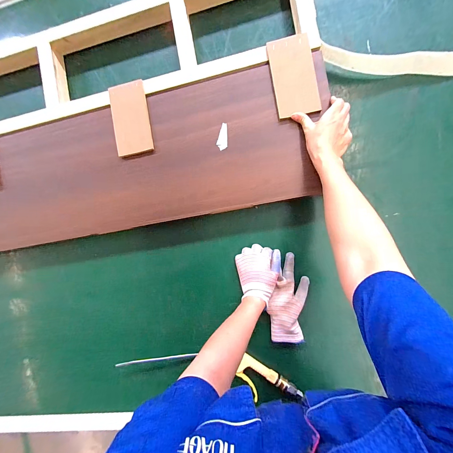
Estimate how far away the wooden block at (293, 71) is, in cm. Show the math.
Edge pixels: (290, 36), (305, 113)
True size ≈ 16.4 cm
Apparent size = sqrt((305 - 290)^2 + (113 - 36)^2) = 78 px
Focal length ≈ 230 px
Depth = focal length * true size / apparent size = 230 * 16.4 / 78 = 48.4 cm
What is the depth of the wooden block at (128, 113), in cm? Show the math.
Edge pixels: (125, 83), (136, 155)
True size ≈ 16.7 cm
Apparent size = sqrt((136 - 125)^2 + (155 - 83)^2) = 73 px
Depth = focal length * true size / apparent size = 230 * 16.7 / 73 = 52.6 cm
